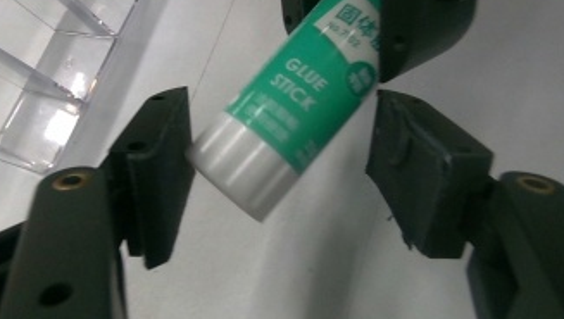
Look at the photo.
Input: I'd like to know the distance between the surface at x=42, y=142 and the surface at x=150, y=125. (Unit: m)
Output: 0.147
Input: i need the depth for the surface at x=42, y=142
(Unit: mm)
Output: 189
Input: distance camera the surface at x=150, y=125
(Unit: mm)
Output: 80
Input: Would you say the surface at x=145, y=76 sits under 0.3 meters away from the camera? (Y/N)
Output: Y
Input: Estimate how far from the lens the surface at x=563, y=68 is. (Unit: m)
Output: 0.127
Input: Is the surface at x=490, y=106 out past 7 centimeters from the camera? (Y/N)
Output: Y
